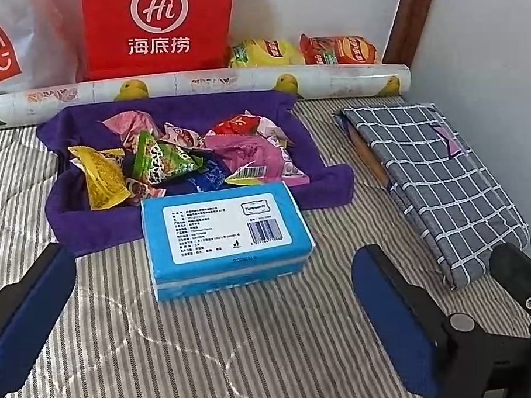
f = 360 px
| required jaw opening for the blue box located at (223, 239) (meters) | 0.099 |
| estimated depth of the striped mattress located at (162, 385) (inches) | 10.4 |
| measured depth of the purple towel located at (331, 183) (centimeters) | 42.8 |
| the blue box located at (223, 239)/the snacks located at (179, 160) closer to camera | blue box |
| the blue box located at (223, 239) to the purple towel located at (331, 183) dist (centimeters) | 17.6 |
